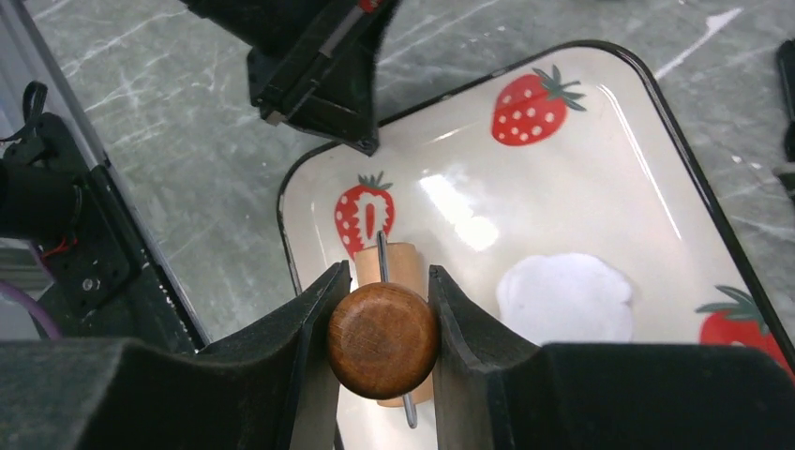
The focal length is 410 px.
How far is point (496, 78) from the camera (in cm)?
27.3
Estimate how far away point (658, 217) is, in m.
0.247
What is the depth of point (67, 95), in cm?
39.9
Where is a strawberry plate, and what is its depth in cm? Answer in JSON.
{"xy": [600, 178], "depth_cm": 25.9}
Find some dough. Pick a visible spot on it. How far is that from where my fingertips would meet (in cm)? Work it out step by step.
Where the fingertips would meet: at (389, 274), depth ≈ 14.9 cm
Dough: at (565, 298), depth ≈ 25.4 cm
Forward = object depth - fingertip depth = 25.4 - 14.9 = 10.5 cm
Right of the fingertips ≈ 10.7 cm
Down from the fingertips ≈ 2.9 cm
Total distance = sqrt(forward^2 + right^2 + down^2) = sqrt(10.5^2 + 10.7^2 + 2.9^2) = 15.3 cm
